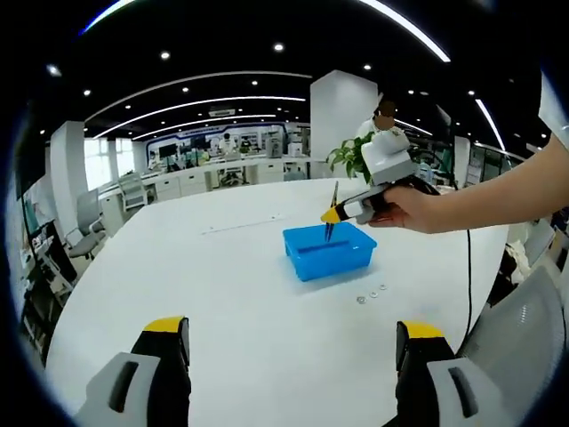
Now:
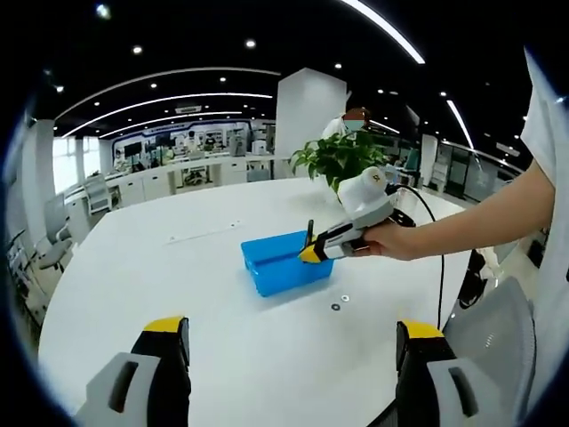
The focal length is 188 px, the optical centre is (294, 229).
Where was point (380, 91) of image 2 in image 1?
[410, 91]
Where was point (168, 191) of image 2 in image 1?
[205, 190]
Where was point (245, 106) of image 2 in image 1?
[279, 109]
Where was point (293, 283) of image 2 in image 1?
[333, 270]
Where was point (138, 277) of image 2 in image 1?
[174, 262]
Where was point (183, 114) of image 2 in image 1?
[217, 117]
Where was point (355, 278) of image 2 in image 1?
[392, 269]
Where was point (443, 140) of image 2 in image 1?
[475, 142]
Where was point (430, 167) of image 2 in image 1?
[464, 170]
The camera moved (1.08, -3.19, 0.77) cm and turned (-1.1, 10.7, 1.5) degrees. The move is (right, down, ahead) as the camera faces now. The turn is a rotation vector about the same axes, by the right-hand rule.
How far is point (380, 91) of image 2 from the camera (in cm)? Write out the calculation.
In image 1: (410, 91)
Lens distortion: too large to triangulate
Depth by eye ≈ 287.2 cm
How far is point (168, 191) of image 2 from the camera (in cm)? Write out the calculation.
In image 1: (205, 190)
Lens distortion: too large to triangulate
Depth by eye ≈ 200.1 cm
